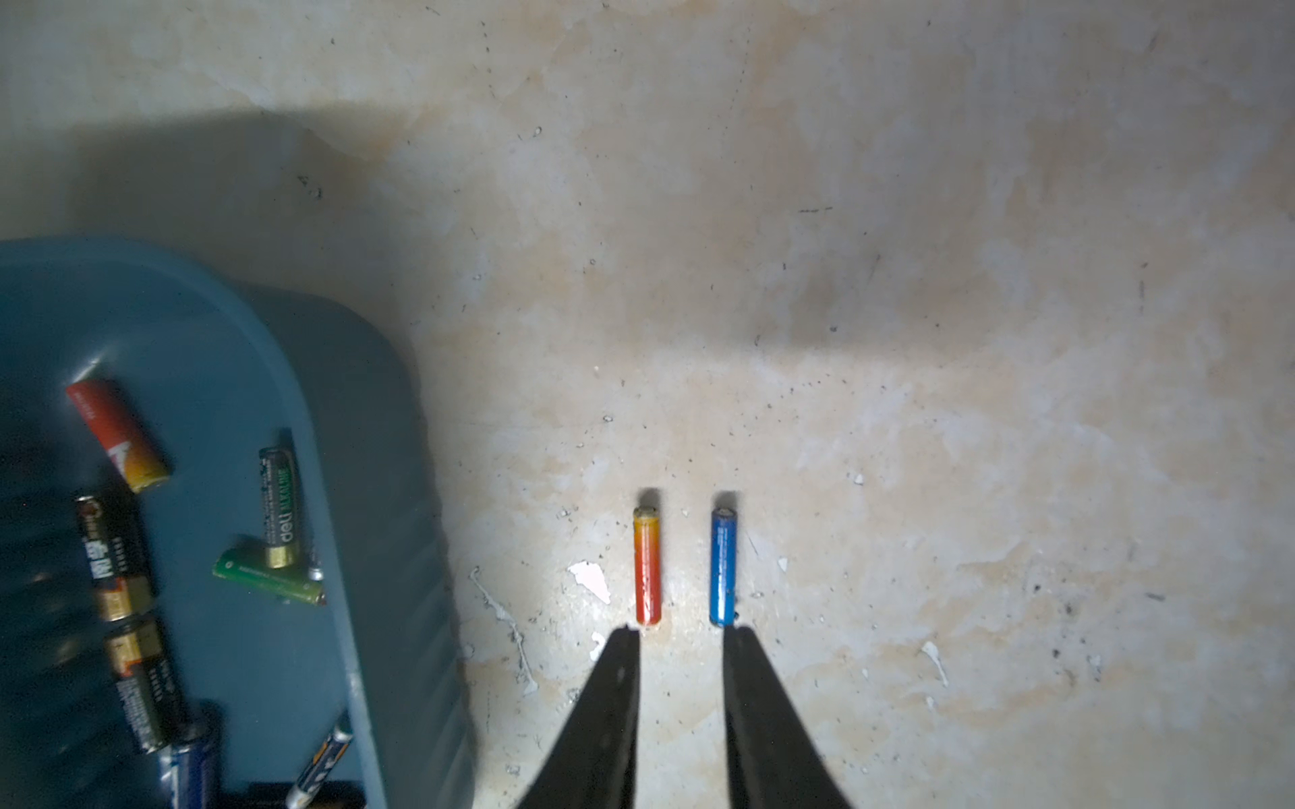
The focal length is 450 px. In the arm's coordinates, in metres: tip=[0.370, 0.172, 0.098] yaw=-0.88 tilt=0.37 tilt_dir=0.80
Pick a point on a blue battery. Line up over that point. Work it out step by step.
Blue battery: at (724, 567)
Going straight down, the gripper lands at: (670, 512)
Gap right in the image ≈ 0.021 m
Gap up in the image ≈ -0.017 m
Image right, in the arm's axes = (cos(yaw), sin(yaw)) = (cos(-0.88), sin(-0.88)) = (0.637, -0.771)
Image up, in the arm's axes = (-sin(yaw), cos(yaw)) = (0.771, 0.637)
Move = gap right × image right + gap up × image up = 0.021 × (0.637, -0.771) + (-0.017) × (0.771, 0.637) = (0.000, -0.027) m
New position = tip + move = (0.370, 0.172) + (0.000, -0.027) = (0.370, 0.145) m
Distance to move = √(0.000² + (-0.027)²) = 0.027 m
Lined up before moving (within 0.02 m)? 0.027 ≥ 0.02, so no
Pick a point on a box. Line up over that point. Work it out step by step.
Box: at (379, 489)
Going straight down, the gripper lands at: (670, 512)
Gap right in the image ≈ -0.088 m
Gap up in the image ≈ 0.019 m
Image right, in the arm's axes = (cos(yaw), sin(yaw)) = (cos(-0.88), sin(-0.88)) = (0.637, -0.771)
Image up, in the arm's axes = (-sin(yaw), cos(yaw)) = (0.771, 0.637)
Move = gap right × image right + gap up × image up = -0.088 × (0.637, -0.771) + 0.019 × (0.771, 0.637) = (-0.041, 0.080) m
New position = tip + move = (0.370, 0.172) + (-0.041, 0.080) = (0.329, 0.252) m
Distance to move = √((-0.041)² + 0.080²) = 0.090 m
Lined up before moving (within 0.02 m)? 0.090 ≥ 0.02, so no
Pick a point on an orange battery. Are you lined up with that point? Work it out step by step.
Orange battery: at (649, 567)
Going straight down, the gripper lands at: (670, 512)
Gap right in the image ≈ -0.007 m
Gap up in the image ≈ -0.018 m
Image right, in the arm's axes = (cos(yaw), sin(yaw)) = (cos(-0.88), sin(-0.88)) = (0.637, -0.771)
Image up, in the arm's axes = (-sin(yaw), cos(yaw)) = (0.771, 0.637)
Move = gap right × image right + gap up × image up = -0.007 × (0.637, -0.771) + (-0.018) × (0.771, 0.637) = (-0.018, -0.006) m
New position = tip + move = (0.370, 0.172) + (-0.018, -0.006) = (0.352, 0.166) m
Distance to move = √((-0.018)² + (-0.006)²) = 0.019 m
Lined up (within 0.02 m)? 0.019 < 0.02, so yes
